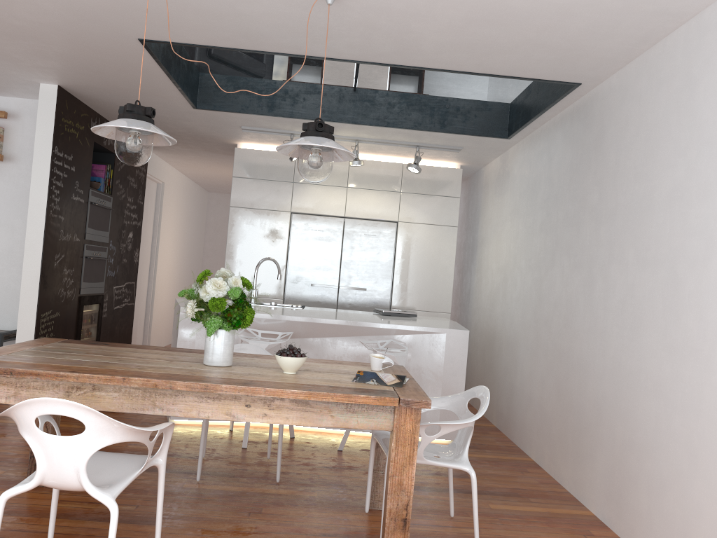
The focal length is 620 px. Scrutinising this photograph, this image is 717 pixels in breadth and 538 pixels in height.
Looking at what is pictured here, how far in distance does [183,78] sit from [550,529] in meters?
3.93

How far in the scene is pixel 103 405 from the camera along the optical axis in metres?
2.39

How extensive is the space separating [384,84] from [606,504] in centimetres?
351

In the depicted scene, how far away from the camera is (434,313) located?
6529 millimetres

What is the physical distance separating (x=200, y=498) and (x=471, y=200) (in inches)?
195

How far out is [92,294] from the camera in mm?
5972

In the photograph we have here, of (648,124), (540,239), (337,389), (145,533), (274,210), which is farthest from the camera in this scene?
(274,210)

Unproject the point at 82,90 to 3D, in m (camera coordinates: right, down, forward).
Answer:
(-2.22, -1.43, 5.00)

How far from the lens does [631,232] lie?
10.7ft

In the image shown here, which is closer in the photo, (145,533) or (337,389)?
(337,389)

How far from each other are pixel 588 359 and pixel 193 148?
16.5 feet

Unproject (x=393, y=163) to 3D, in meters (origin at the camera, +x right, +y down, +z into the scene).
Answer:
(0.36, -1.11, 6.53)

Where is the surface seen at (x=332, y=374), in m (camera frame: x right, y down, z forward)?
(-0.12, 0.48, 2.85)

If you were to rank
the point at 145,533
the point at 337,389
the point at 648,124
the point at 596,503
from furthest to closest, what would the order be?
1. the point at 596,503
2. the point at 648,124
3. the point at 145,533
4. the point at 337,389

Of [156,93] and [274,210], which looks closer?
[156,93]

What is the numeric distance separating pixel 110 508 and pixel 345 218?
472 centimetres

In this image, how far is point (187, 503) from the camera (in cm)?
308

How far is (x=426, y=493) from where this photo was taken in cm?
353

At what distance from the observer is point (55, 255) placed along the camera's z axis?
5.09m

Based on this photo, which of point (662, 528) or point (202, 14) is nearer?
point (662, 528)

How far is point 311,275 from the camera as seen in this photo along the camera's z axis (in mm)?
6485

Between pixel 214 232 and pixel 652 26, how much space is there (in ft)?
29.4

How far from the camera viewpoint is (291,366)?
2.73 m
